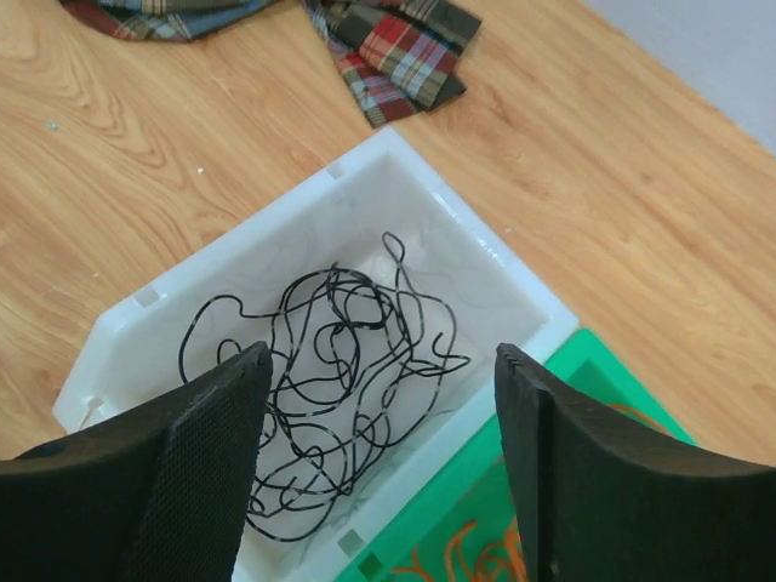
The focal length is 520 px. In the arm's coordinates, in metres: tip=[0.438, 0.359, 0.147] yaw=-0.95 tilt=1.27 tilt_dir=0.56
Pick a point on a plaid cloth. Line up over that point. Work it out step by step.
Plaid cloth: pixel (397, 41)
Going straight down, the gripper lands at: (346, 419)
Error right in the image ≈ 0.020 m
Error up in the image ≈ 0.234 m
Image right, in the arm's axes = (cos(yaw), sin(yaw)) = (cos(-0.95), sin(-0.95)) = (0.582, -0.813)
Image up, in the arm's axes = (-sin(yaw), cos(yaw)) = (0.813, 0.582)
Move = error right * image right + error up * image up = 0.020 * (0.582, -0.813) + 0.234 * (0.813, 0.582) = (0.202, 0.120) m
Target = tip + move = (0.438, 0.359) + (0.202, 0.120) = (0.640, 0.479) m
Length of the move = sqrt(0.202^2 + 0.120^2) = 0.235 m
Lined up already (within 0.02 m)? 0.235 >= 0.02, so no
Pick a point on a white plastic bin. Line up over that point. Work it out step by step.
White plastic bin: pixel (378, 193)
Going straight down, the gripper lands at: (346, 419)
Error right in the image ≈ 0.006 m
Error up in the image ≈ 0.095 m
Image right, in the arm's axes = (cos(yaw), sin(yaw)) = (cos(-0.95), sin(-0.95)) = (0.582, -0.813)
Image up, in the arm's axes = (-sin(yaw), cos(yaw)) = (0.813, 0.582)
Move = error right * image right + error up * image up = 0.006 * (0.582, -0.813) + 0.095 * (0.813, 0.582) = (0.081, 0.050) m
Target = tip + move = (0.438, 0.359) + (0.081, 0.050) = (0.519, 0.409) m
Length of the move = sqrt(0.081^2 + 0.050^2) = 0.095 m
Lined up already (within 0.02 m)? 0.095 >= 0.02, so no
